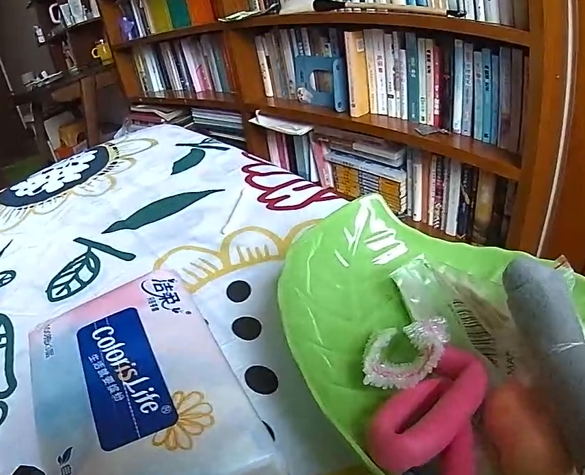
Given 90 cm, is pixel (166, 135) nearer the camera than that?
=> Yep
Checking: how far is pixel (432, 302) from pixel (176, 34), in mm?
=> Approx. 1322 mm
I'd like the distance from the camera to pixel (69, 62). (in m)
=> Approx. 2.252 m
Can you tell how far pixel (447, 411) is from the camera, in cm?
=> Approx. 14.5 cm
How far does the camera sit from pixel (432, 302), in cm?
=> Approx. 23.6 cm
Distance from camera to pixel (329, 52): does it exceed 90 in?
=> Nope
